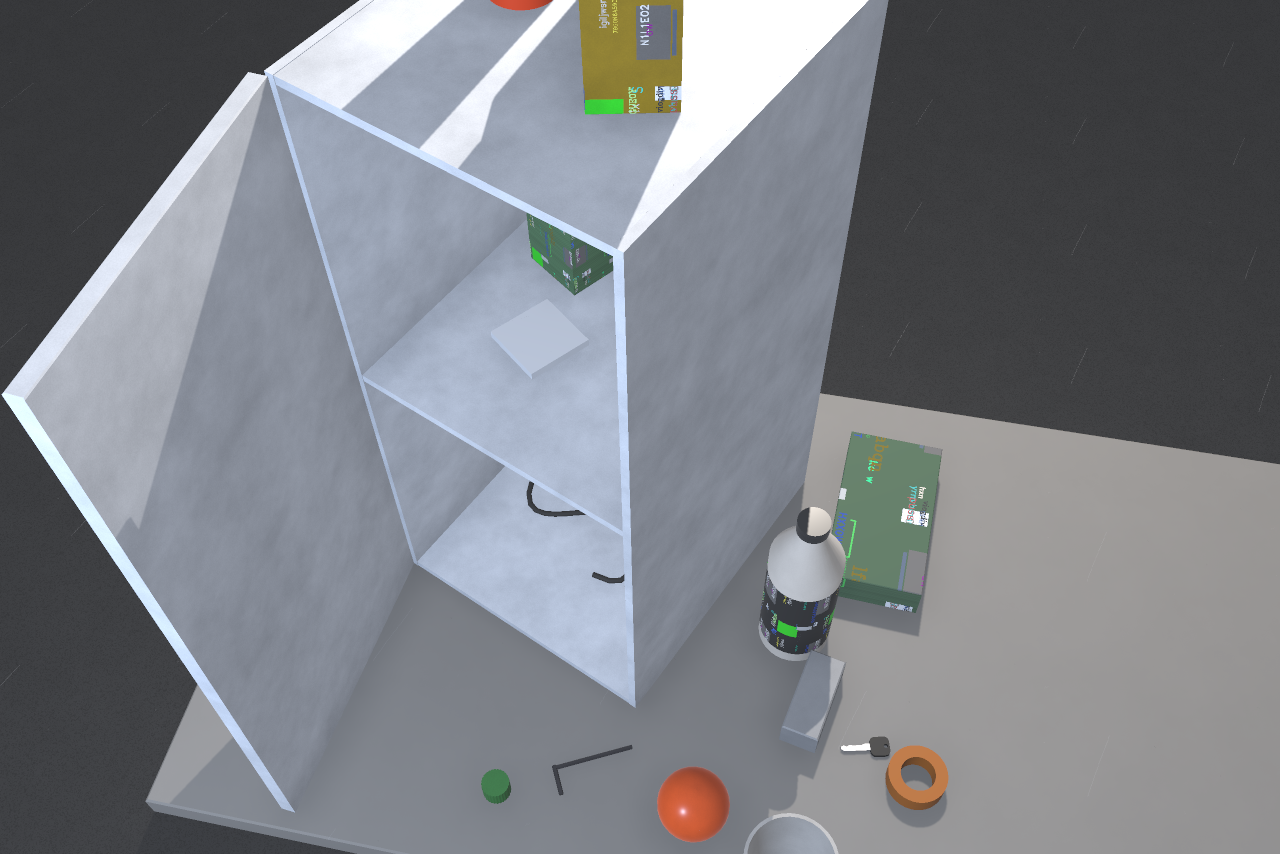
Say the depth of the bottle @ (801, 587). Report lengths in meters. No need to be exact.
1.14
From the camera, how far is the hex key @ (582, 760)? Report lengths in meters. No need to be exact.
1.19
is the block @ (812, 701) nearer to camera compared to the spot at pixel (990, 135)
yes
